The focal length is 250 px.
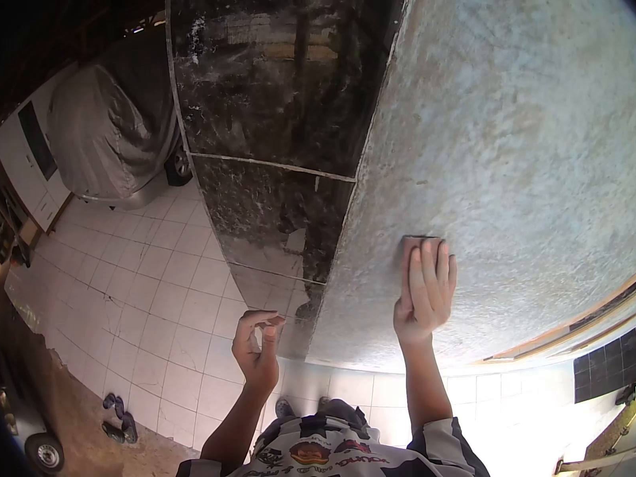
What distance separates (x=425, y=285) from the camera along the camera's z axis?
0.29 m

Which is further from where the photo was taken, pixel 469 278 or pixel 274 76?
pixel 469 278

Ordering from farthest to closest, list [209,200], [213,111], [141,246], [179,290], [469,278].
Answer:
[141,246] → [179,290] → [469,278] → [209,200] → [213,111]

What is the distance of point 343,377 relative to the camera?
1452mm

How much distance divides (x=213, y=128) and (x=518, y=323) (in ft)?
2.74

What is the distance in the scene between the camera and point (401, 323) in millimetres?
326

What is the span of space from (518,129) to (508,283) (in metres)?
0.32

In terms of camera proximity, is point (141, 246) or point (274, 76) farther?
point (141, 246)

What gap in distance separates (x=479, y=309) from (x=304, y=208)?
46.1cm

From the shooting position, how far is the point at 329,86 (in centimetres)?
17.0

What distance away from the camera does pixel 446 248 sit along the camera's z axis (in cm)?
28.8

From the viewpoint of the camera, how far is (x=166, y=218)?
2.19 meters

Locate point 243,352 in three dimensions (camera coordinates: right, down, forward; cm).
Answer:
(-10.9, 16.0, 30.9)

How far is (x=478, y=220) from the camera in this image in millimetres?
254

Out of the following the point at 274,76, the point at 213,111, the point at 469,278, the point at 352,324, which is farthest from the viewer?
the point at 352,324

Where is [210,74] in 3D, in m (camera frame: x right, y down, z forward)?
(-0.100, -0.148, 0.169)

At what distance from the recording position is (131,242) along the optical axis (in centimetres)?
196.7

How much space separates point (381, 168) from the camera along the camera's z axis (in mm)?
228

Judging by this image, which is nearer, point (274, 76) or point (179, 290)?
point (274, 76)

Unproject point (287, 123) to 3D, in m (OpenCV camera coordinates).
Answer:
(-0.029, -0.105, 0.207)

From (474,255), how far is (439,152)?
19.1 centimetres

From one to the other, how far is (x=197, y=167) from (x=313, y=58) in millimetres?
191

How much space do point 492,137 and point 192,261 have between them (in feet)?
7.14
